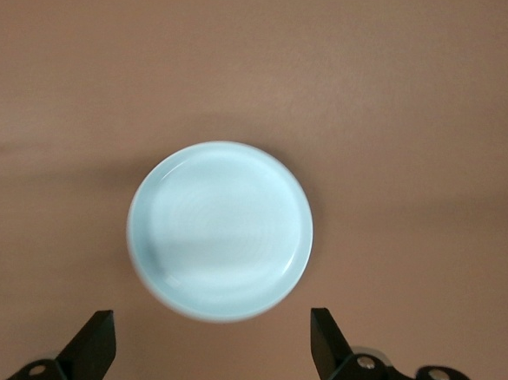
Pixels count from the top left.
1. Measure how far the plate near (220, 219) sits above or below the gripper's centerline in the wrist view. Report lengths in m.
The plate is 0.010 m up.
2. What's the approach distance from the fingertips to the plate? Report lengths in m.
Estimated 0.188 m.
